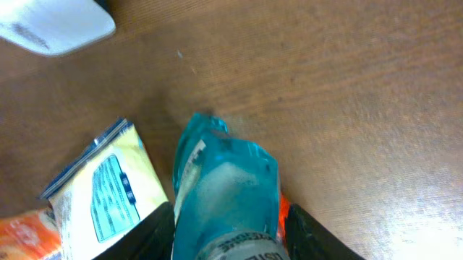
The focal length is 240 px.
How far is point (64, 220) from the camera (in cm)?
19.4
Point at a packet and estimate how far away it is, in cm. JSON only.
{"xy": [105, 192], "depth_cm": 17.9}
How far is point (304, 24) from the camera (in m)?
0.20
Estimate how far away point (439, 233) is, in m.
0.18
